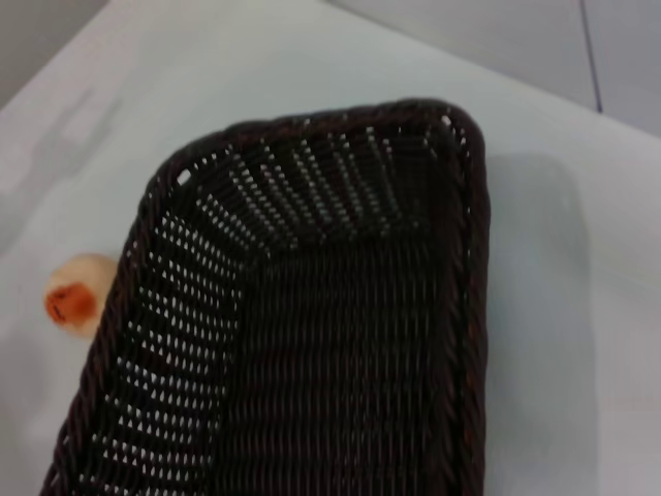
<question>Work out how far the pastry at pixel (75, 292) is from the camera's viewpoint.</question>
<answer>480 millimeters</answer>
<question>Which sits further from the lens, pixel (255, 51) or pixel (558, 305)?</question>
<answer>pixel (255, 51)</answer>
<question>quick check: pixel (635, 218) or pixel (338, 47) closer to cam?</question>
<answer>pixel (635, 218)</answer>
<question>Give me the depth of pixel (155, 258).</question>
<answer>415 millimeters</answer>
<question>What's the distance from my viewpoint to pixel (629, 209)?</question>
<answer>420 millimeters</answer>
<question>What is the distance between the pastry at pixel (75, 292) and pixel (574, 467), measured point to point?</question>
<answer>367 millimeters</answer>
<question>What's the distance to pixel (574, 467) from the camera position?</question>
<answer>357 millimeters</answer>
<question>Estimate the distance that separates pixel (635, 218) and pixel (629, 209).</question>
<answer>8 millimeters</answer>
